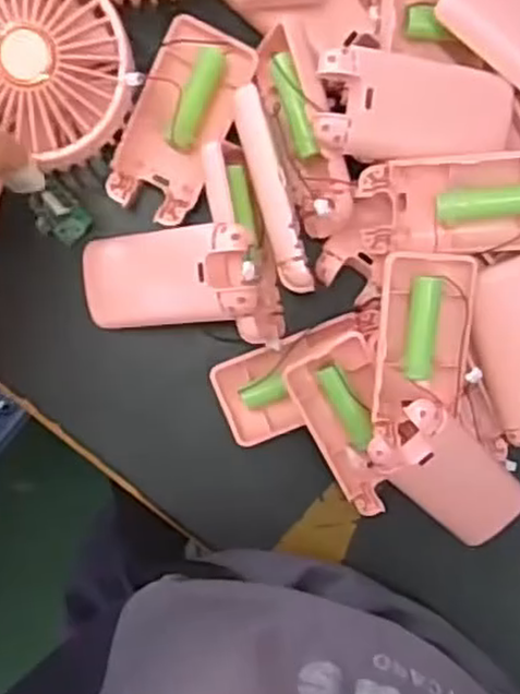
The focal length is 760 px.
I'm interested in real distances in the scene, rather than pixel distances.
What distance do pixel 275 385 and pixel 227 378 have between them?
0.087ft

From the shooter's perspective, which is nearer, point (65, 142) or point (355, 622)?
point (355, 622)

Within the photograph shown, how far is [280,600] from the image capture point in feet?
1.13

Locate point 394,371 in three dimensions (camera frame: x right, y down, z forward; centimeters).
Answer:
(6.6, 1.3, 37.4)

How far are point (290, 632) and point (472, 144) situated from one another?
9.51 inches

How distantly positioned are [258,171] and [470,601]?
0.26 metres

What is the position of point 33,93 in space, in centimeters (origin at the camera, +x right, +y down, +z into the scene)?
(-10.1, -11.1, 37.4)

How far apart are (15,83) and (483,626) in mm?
362

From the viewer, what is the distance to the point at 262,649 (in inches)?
12.29

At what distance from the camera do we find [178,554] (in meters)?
0.42

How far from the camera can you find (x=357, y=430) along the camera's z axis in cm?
38.6

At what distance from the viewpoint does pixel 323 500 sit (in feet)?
1.34

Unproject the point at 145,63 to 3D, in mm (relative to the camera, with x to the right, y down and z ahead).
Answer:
(-55, -137, 409)

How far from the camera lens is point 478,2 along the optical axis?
1.200ft

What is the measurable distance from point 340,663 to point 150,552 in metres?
0.14

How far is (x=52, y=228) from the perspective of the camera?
416 millimetres

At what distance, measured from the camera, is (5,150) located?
0.34 metres

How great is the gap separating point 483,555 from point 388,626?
0.324 feet

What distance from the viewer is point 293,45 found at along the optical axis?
37.6 cm
